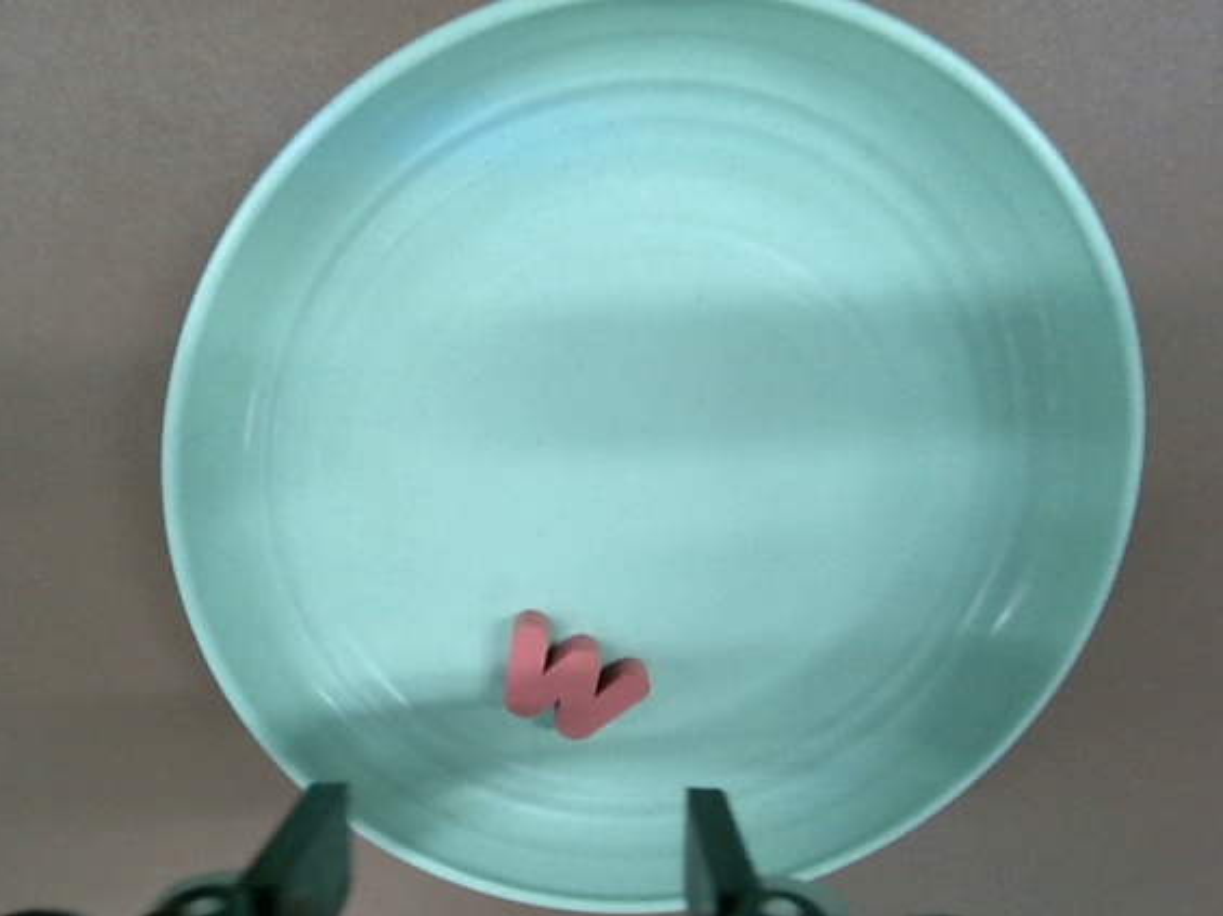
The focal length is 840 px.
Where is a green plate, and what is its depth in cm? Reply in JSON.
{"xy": [685, 330], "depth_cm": 17.9}
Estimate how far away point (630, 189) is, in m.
0.168
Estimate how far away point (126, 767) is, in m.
0.212
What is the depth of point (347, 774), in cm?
19.3
